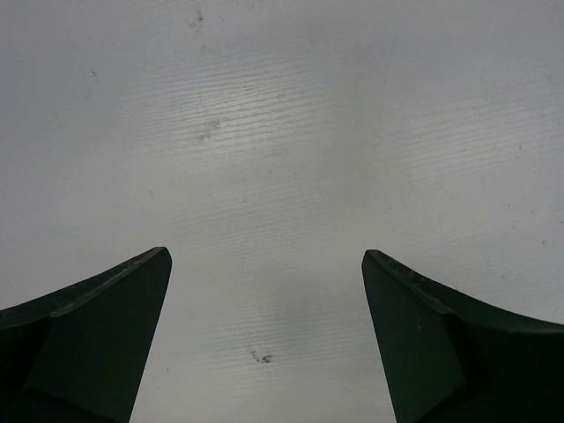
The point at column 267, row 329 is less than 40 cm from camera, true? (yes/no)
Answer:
Yes.
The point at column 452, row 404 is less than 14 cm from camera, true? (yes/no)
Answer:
Yes.
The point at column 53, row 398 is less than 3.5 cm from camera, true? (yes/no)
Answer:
No.
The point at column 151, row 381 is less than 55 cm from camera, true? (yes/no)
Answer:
Yes.
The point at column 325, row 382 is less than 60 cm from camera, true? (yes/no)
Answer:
Yes.
